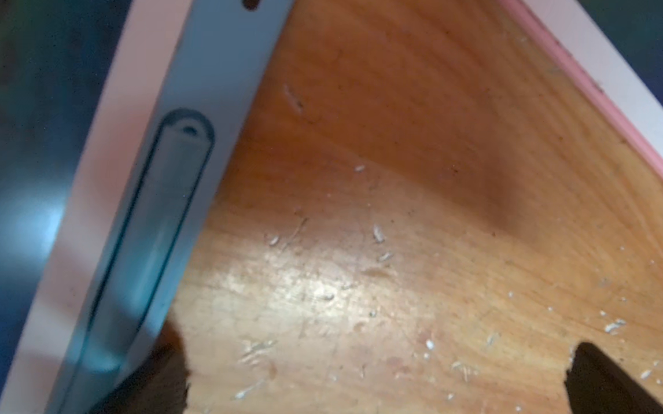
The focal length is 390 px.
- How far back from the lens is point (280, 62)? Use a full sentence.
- The distance between the camera and point (280, 62) comes out to 0.079 metres.
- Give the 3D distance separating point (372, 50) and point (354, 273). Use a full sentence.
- Between point (372, 50) and point (354, 273), the distance is 0.053 metres.
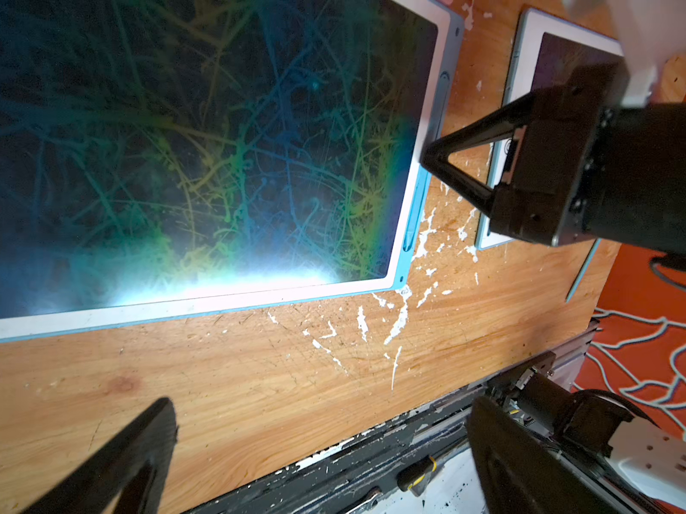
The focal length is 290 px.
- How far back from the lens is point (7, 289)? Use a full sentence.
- The distance between the camera and point (7, 289) comes out to 0.112 metres.
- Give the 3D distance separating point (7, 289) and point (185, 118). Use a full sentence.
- Between point (7, 289) and point (185, 118), the distance is 0.104 metres.
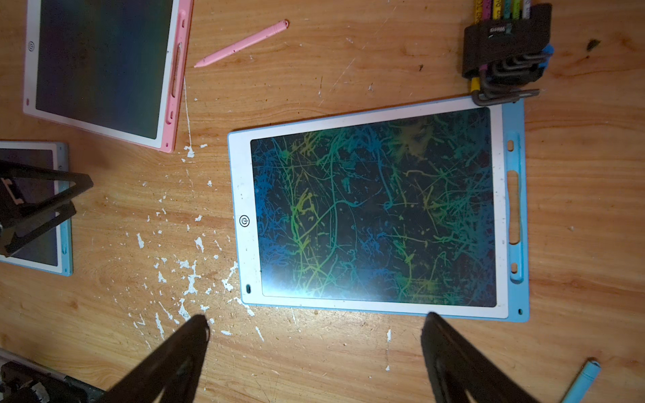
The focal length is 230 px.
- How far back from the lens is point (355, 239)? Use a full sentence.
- The distance between the camera and point (355, 239) comes out to 0.234 metres.
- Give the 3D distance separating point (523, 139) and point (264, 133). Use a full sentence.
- Between point (523, 139) and point (264, 133), the distance is 0.241 metres.
